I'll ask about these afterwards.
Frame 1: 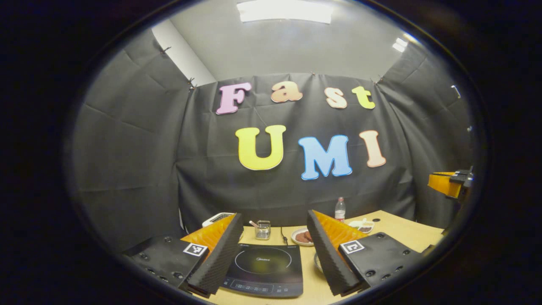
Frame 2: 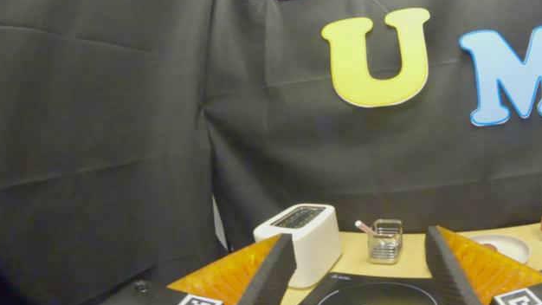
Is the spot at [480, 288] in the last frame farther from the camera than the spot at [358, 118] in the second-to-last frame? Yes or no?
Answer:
no
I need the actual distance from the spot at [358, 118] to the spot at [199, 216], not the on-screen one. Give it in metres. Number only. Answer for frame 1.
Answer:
1.580
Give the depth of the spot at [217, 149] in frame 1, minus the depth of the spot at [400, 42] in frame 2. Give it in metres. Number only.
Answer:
0.227
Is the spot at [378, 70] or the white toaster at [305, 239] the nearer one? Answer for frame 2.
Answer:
white toaster at [305, 239]
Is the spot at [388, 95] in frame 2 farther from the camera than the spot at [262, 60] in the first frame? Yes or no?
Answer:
no
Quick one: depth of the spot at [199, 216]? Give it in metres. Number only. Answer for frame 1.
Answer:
0.843
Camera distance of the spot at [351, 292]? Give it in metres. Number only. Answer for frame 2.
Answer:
0.474
